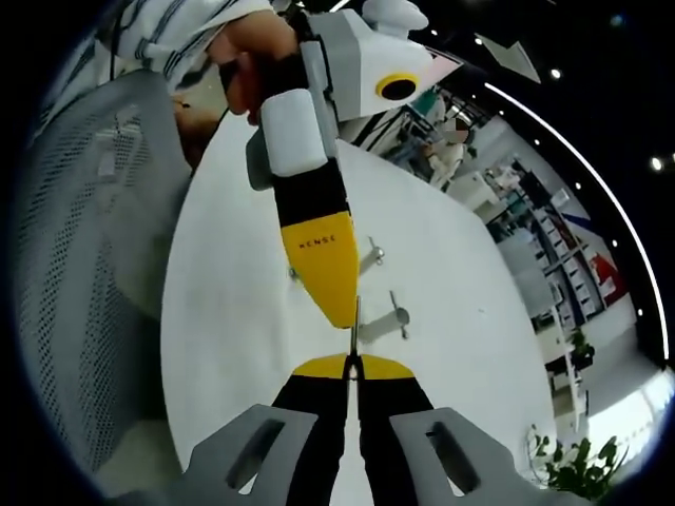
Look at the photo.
1. Need depth of the surface at (245, 209) from the camera.
~255 mm
2. Roughly how far is the surface at (353, 105) from the surface at (309, 335) in the actual scene?
~206 mm
3. Estimate the real-world distance between the surface at (483, 112) and the surface at (245, 209).
~6350 mm
4. Which of the surface at (262, 305) and the surface at (483, 112) is at the greater distance from the camera?
the surface at (483, 112)
5. How much is the distance from the surface at (366, 194) to the surface at (386, 337)?
~286 mm
